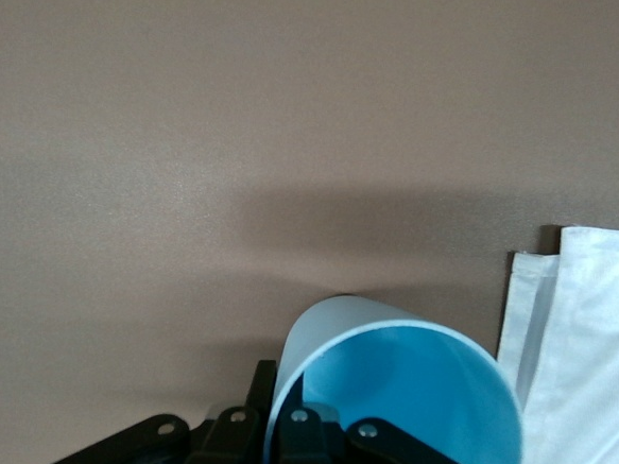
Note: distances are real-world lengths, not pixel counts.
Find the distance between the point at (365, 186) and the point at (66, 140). 14.1cm
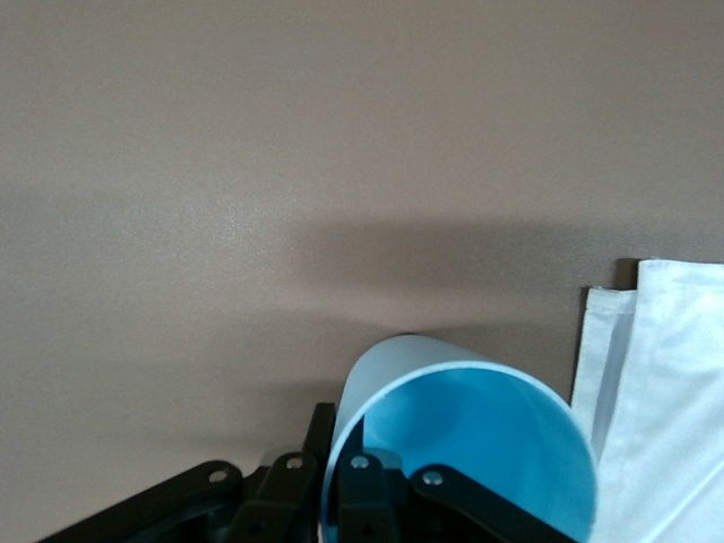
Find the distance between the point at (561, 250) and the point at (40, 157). 23.4cm
